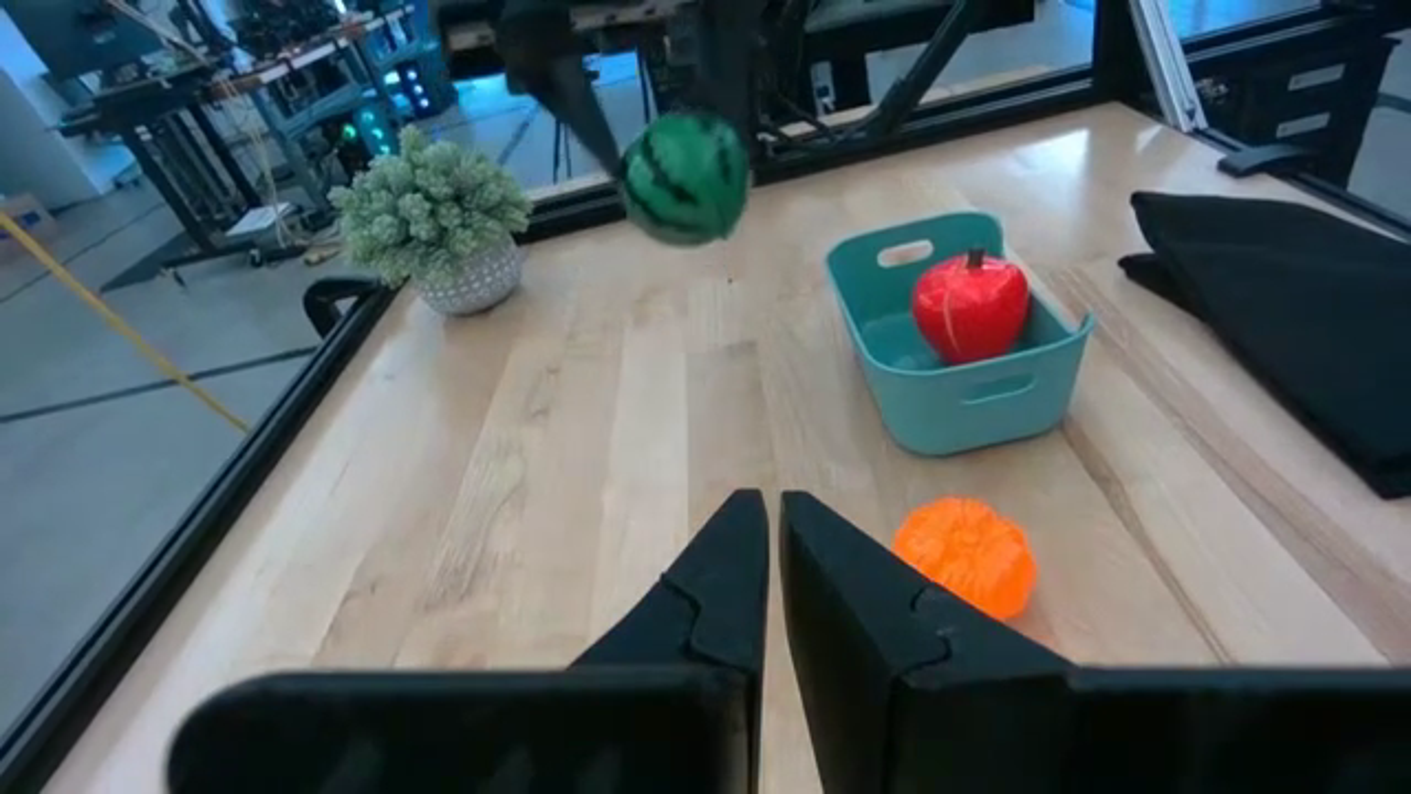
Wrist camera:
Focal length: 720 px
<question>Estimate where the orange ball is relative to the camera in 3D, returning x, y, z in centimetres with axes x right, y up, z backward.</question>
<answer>(9.1, -5.1, -26.3)</answer>
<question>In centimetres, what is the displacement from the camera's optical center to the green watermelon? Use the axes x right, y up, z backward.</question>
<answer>(-1.0, 10.6, -30.9)</answer>
